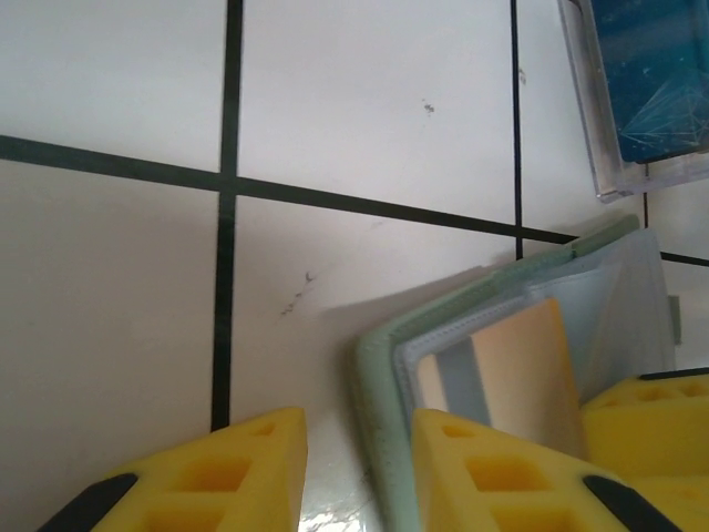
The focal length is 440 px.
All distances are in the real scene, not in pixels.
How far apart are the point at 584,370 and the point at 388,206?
0.102m

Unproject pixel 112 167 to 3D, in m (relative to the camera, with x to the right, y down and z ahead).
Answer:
(-0.044, -0.018, 0.079)

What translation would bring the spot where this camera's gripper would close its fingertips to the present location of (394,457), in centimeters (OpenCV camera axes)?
(0.9, 1.1, 1.1)

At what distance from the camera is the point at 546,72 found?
0.163m

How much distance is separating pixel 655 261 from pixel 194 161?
211 millimetres

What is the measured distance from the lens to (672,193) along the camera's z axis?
0.740ft

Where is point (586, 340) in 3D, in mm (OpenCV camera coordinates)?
(86, 27, 160)

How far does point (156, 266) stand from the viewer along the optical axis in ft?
0.271

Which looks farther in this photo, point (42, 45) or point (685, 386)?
point (685, 386)

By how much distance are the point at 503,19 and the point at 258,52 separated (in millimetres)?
98

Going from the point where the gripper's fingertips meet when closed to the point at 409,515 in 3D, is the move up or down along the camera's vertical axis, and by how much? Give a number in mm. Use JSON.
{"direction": "down", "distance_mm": 26}

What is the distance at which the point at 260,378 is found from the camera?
9.3 centimetres

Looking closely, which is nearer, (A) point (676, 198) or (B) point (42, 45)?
(B) point (42, 45)

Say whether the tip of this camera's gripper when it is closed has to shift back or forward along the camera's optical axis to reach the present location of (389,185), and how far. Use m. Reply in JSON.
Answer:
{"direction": "forward", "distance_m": 0.022}

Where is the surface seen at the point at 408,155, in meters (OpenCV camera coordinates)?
(0.015, -0.031, 0.121)

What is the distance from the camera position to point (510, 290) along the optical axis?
13.6cm

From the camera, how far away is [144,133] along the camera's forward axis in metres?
0.083

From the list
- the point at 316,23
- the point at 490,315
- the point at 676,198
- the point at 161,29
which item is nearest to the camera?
the point at 161,29

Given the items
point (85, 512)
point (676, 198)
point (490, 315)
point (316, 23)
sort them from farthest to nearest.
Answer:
point (676, 198)
point (490, 315)
point (316, 23)
point (85, 512)

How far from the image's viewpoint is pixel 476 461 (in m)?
0.070

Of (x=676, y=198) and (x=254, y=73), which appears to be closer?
(x=254, y=73)

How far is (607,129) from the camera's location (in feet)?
0.581

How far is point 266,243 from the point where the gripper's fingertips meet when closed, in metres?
0.045

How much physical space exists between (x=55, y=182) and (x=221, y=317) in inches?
1.47

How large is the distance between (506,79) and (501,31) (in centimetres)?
1.6

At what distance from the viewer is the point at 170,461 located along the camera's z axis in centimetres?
6.8
